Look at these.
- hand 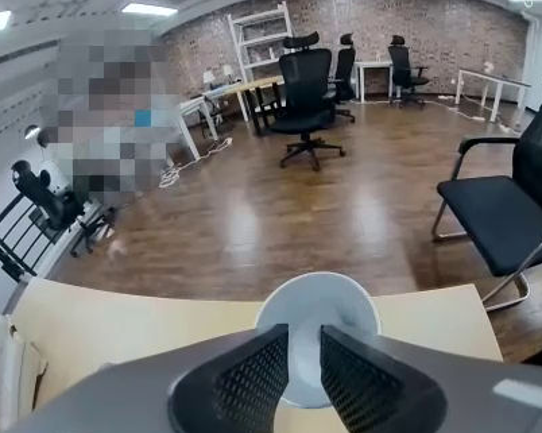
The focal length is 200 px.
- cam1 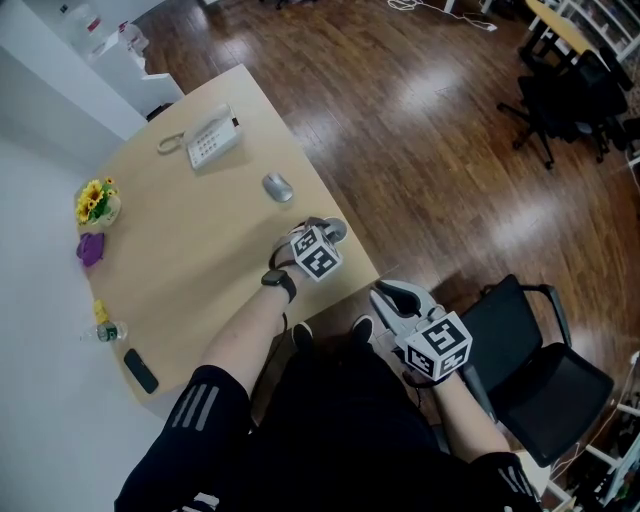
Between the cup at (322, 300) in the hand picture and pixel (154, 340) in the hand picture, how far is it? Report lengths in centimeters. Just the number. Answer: 21
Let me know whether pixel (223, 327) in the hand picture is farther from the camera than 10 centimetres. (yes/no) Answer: Yes.
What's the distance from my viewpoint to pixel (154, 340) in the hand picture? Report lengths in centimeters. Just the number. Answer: 21
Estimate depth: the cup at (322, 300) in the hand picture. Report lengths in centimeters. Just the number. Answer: 12
